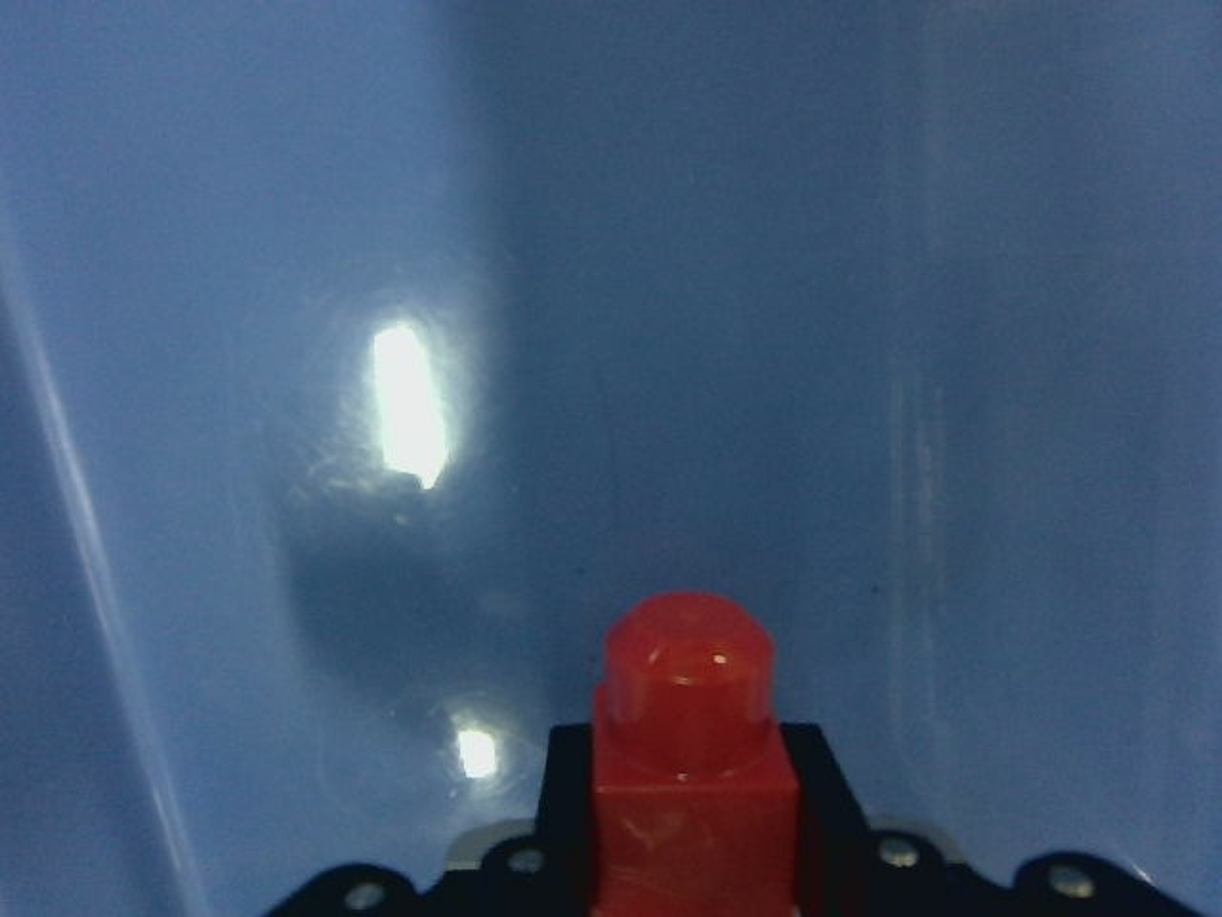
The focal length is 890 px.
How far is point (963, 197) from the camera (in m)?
0.145
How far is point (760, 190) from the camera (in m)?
0.141
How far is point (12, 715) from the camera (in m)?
0.132
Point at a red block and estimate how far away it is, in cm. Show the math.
Location: (694, 774)
Edge pixels: (594, 755), (787, 755)
Size in pixels = 787 − 594 = 193 px
Real size ≈ 2.9 cm
Distance = focal length × real size / size in pixels = 890 × 2.9 / 193 = 13.4 cm
